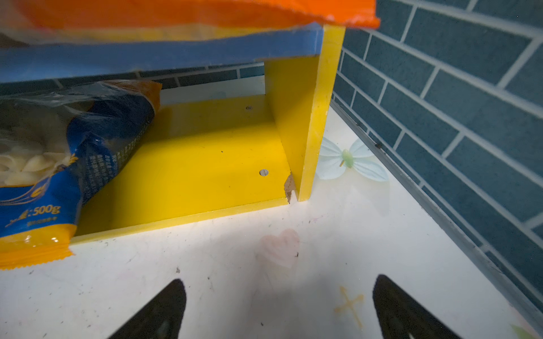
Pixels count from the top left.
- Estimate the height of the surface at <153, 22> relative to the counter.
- 15.3 centimeters
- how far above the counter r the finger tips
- 6.7 centimeters
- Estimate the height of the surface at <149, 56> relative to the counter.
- 13.7 centimeters
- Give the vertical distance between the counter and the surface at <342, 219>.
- 0.0 centimeters
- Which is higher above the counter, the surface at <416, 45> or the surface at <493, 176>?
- the surface at <416, 45>
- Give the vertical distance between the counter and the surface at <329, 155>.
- 0.0 centimeters
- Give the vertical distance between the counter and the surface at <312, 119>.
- 9.5 centimeters
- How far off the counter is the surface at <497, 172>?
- 3.2 centimeters
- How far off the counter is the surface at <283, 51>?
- 13.6 centimeters
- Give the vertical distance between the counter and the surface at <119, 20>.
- 15.4 centimeters
